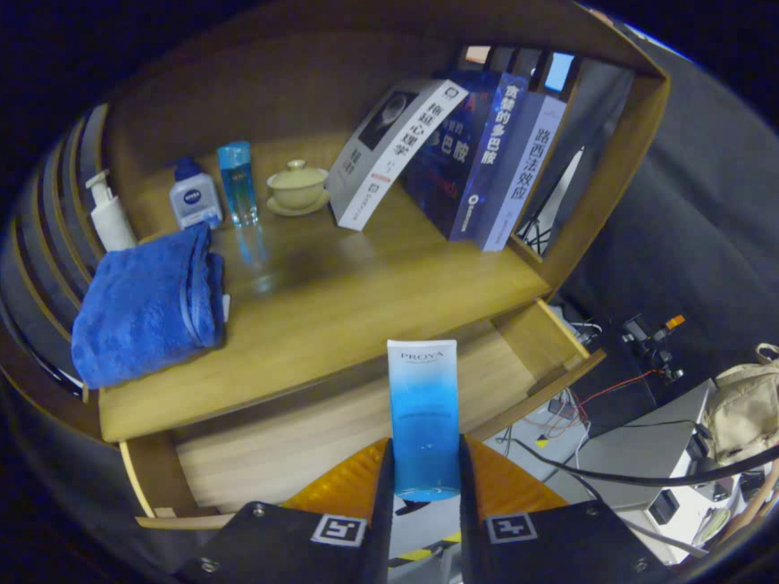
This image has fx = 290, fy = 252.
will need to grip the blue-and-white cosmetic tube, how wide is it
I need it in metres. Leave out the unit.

0.035

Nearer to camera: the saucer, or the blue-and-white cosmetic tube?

blue-and-white cosmetic tube

